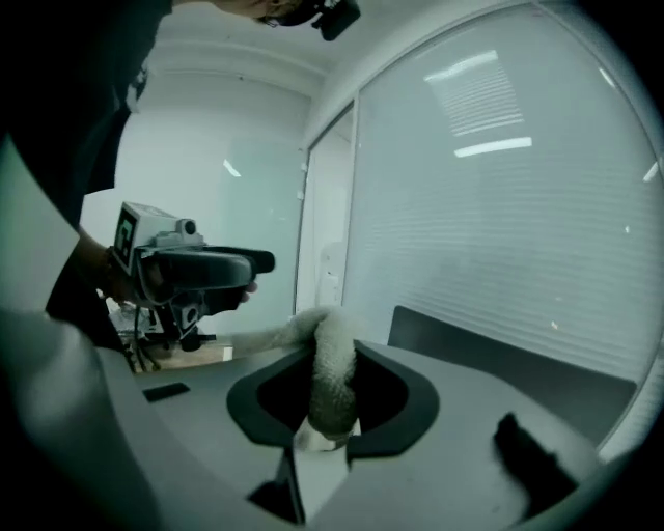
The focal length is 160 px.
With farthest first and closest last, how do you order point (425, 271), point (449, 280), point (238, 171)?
point (238, 171)
point (425, 271)
point (449, 280)

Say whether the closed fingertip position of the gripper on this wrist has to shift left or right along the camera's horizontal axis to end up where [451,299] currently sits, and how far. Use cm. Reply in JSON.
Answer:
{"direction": "right", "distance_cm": 36.2}

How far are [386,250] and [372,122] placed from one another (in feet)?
2.538

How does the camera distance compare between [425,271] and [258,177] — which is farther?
[258,177]

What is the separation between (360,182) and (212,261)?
873 mm

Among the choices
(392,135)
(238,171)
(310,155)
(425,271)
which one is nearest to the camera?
(425,271)

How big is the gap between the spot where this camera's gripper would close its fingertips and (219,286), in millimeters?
101

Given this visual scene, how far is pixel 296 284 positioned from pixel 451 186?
5.620 ft

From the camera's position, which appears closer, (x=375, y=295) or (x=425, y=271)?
(x=425, y=271)

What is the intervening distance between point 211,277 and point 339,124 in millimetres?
1814

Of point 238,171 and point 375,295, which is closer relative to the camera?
point 375,295

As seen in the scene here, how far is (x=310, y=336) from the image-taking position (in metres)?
0.097

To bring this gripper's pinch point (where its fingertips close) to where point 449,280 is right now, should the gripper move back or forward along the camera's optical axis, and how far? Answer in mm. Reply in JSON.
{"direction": "forward", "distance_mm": 301}

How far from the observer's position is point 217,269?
0.386 ft

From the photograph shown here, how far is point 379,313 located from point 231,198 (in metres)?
1.740

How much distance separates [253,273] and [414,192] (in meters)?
0.615

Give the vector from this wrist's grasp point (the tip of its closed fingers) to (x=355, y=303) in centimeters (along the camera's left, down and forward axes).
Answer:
(-12.4, 14.8, 69.3)

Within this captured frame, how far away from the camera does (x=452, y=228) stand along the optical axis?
15.86 inches

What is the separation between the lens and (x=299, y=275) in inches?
71.51

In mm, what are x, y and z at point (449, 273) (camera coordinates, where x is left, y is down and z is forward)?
(-354, 25, 410)

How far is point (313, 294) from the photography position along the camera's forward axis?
1.933 m

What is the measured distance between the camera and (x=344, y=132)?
3.966ft

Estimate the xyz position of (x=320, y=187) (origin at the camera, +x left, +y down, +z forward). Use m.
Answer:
(0.147, -0.886, 1.664)

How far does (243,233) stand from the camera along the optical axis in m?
1.517

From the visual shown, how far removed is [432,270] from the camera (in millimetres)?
463

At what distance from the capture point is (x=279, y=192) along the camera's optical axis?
157.9 cm

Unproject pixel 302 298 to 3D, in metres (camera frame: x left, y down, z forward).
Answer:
(0.376, 0.407, 1.877)
